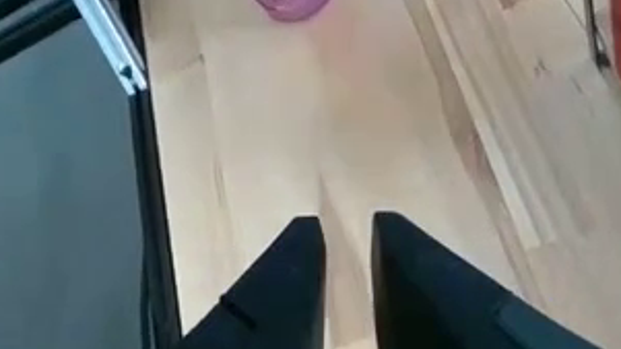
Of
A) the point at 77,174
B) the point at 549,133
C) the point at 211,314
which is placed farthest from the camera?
the point at 77,174

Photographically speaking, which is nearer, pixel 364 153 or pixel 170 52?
pixel 364 153

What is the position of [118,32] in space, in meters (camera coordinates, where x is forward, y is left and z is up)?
(0.538, 0.158, 0.117)

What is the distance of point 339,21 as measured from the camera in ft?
1.597

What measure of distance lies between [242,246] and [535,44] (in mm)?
231

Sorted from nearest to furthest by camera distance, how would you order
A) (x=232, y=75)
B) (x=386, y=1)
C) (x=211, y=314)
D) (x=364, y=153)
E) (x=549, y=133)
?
(x=211, y=314) → (x=549, y=133) → (x=364, y=153) → (x=386, y=1) → (x=232, y=75)

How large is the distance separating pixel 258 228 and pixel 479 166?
0.151 m

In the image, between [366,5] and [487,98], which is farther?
[366,5]

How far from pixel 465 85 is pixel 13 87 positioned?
1833 mm

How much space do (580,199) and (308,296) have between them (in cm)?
33.9

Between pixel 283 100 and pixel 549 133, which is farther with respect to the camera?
pixel 283 100

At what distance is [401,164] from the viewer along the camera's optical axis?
43.2 cm

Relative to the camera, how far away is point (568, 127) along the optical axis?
15.58 inches

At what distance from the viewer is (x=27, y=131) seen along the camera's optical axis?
1.865 meters

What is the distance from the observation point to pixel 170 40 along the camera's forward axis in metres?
0.551

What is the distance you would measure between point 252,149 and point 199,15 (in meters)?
0.141

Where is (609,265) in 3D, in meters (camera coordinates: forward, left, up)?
(0.365, -0.158, -0.047)

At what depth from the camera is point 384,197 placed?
0.429m

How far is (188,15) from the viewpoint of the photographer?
55.2 cm

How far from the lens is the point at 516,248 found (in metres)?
0.387

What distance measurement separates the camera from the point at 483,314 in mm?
73

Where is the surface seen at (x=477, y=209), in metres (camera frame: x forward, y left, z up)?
(0.403, -0.098, -0.020)

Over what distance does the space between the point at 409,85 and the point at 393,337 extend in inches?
14.55
